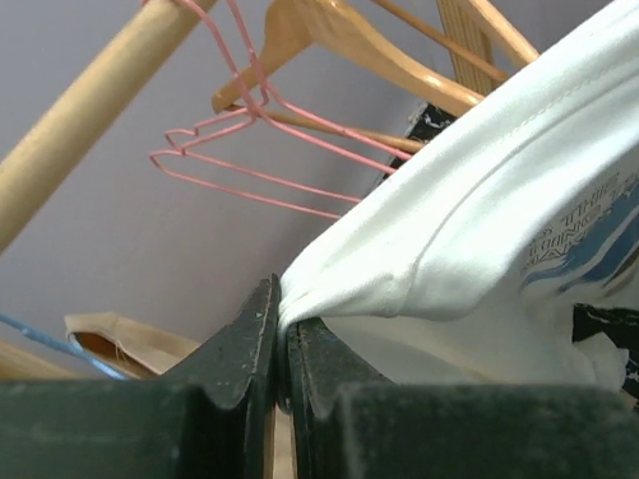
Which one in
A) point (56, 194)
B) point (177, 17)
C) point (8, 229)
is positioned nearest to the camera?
point (8, 229)

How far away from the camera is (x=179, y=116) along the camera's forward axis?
2.067ft

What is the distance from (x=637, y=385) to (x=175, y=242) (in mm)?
577

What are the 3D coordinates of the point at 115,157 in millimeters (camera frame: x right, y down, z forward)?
(-243, -98, 579)

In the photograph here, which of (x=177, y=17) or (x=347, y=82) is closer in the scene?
(x=177, y=17)

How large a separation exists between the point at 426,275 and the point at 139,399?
0.311 feet

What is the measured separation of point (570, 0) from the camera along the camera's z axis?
72.5cm

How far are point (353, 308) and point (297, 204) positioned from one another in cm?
70.7

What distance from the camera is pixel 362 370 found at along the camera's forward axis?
8.5 centimetres

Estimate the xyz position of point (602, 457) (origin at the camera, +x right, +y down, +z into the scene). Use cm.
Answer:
(1.7, 1.4, 3.2)

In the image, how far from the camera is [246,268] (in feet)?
2.523

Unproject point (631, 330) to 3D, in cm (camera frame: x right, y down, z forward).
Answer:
(36.6, 10.7, 60.6)

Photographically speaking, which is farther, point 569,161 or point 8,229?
point 8,229

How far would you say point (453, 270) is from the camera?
12.0 centimetres

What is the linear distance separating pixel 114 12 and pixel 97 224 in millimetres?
247

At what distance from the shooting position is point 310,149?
816 millimetres

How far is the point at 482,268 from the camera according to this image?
120 mm

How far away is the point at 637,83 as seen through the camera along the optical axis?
117 mm

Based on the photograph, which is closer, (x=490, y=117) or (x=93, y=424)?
(x=93, y=424)

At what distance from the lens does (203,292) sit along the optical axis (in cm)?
72.0

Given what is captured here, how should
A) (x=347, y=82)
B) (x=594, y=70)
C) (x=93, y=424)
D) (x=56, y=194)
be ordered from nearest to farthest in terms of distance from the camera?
1. (x=93, y=424)
2. (x=594, y=70)
3. (x=56, y=194)
4. (x=347, y=82)

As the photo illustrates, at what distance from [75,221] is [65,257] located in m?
0.045

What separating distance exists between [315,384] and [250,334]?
0.028 meters
